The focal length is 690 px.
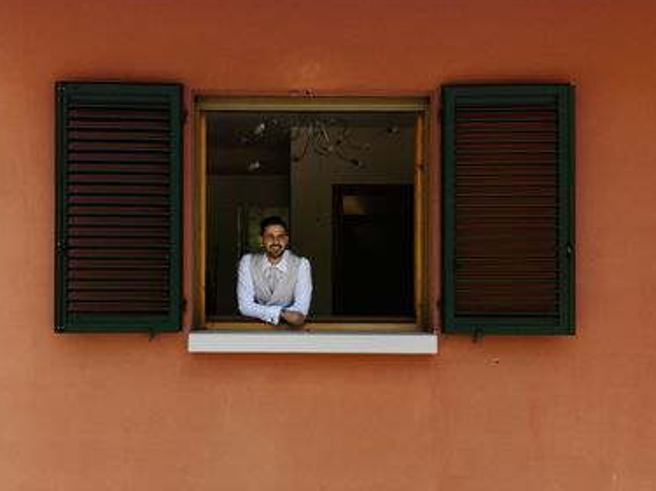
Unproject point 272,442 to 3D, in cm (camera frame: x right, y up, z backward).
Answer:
(-27, -94, -327)

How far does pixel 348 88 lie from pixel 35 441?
2.27 meters

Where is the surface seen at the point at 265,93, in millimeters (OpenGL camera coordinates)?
(-311, 743, -3406)

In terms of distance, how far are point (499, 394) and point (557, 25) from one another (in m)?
1.80

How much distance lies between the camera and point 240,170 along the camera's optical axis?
1064cm

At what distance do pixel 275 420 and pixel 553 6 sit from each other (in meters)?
2.40

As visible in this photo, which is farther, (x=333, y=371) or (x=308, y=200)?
(x=308, y=200)

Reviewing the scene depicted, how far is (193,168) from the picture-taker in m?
3.39

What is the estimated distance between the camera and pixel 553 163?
337cm

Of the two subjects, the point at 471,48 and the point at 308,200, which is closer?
the point at 471,48

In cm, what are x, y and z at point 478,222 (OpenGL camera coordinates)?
(71, 11, -337)

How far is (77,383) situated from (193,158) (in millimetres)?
1223

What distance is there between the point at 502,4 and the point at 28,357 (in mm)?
2840

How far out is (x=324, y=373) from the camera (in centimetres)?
331

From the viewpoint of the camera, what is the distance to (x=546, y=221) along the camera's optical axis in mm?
3364

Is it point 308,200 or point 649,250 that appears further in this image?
point 308,200

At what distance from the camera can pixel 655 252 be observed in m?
3.43

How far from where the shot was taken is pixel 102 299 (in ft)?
10.5

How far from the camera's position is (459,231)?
336 centimetres

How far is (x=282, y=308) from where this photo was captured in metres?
3.58

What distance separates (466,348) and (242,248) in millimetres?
8435
